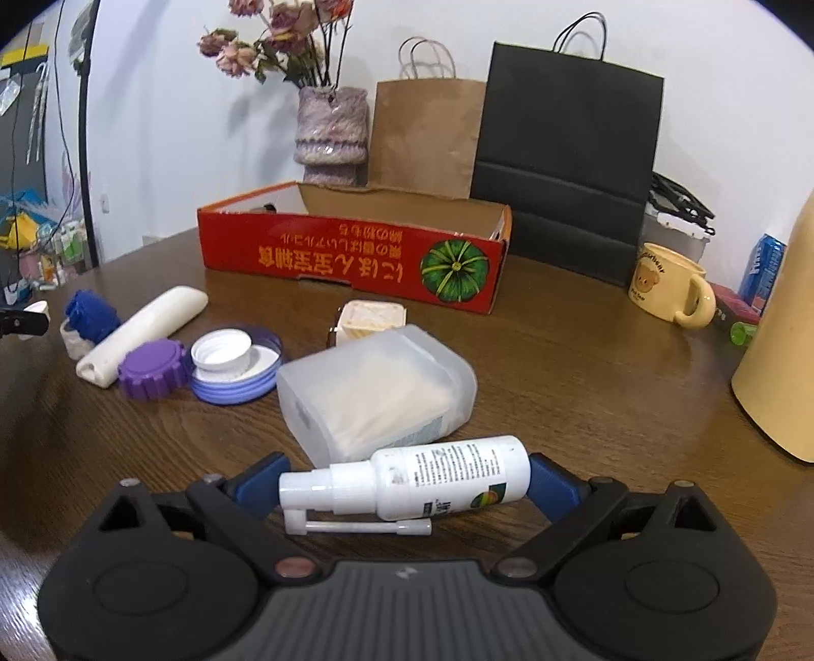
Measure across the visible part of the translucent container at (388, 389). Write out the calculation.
Physical size ≈ 9.9 cm
Edge pixels: (284, 419), (472, 369)
Size in the image = √((472 − 284)² + (419 − 369)²) = 195 px
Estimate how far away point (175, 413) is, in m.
0.19
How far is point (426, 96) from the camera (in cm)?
50.4
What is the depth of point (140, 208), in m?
1.03
